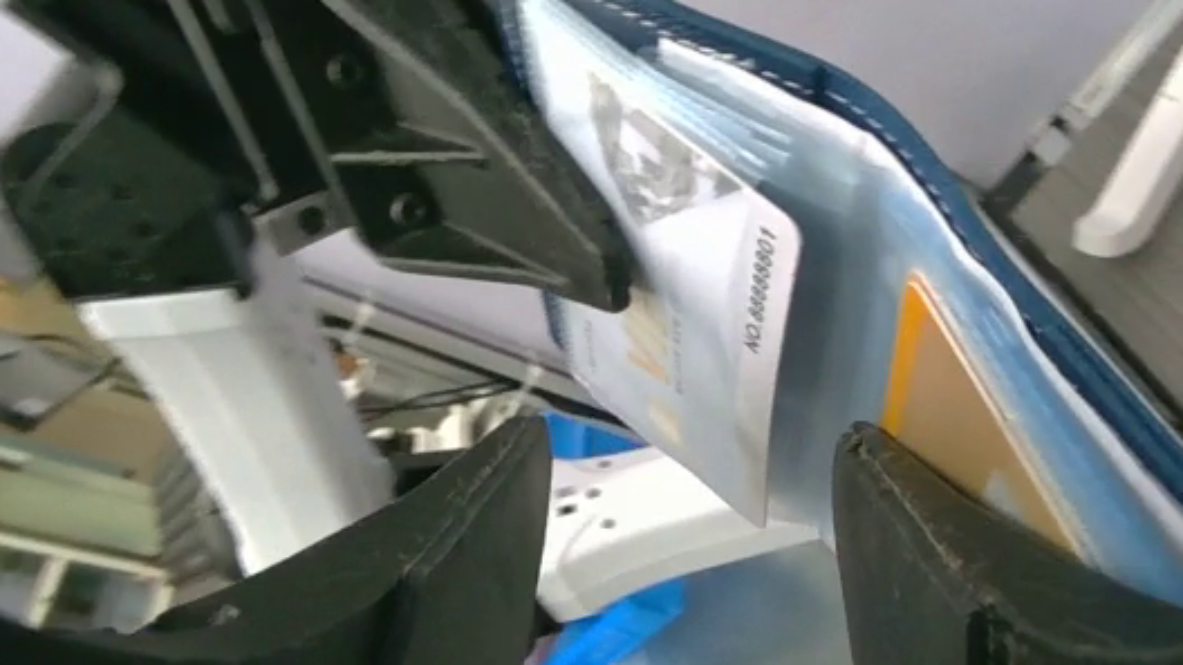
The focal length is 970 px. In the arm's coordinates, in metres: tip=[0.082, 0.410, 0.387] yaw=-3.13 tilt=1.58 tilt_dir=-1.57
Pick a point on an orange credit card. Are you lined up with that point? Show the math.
Orange credit card: at (944, 424)
Going straight down, the gripper lands at: (758, 472)
Error right in the image ≈ 0.037 m
Error up in the image ≈ -0.012 m, after correcting for the viewing angle (in raw pixels, the point is above the landing spot)
Image right, in the arm's axes = (cos(yaw), sin(yaw)) = (cos(-3.13), sin(-3.13)) = (-1.000, -0.012)
Image up, in the arm's axes = (-sin(yaw), cos(yaw)) = (0.012, -1.000)
Move = error right × image right + error up × image up = 0.037 × (-1.000, -0.012) + (-0.012) × (0.012, -1.000) = (-0.037, 0.012) m
Target = tip + move = (0.082, 0.410) + (-0.037, 0.012) = (0.045, 0.422) m
Length of the move = √((-0.037)² + 0.012²) = 0.039 m
Lined up (within 0.02 m)? 0.039 ≥ 0.02, so no
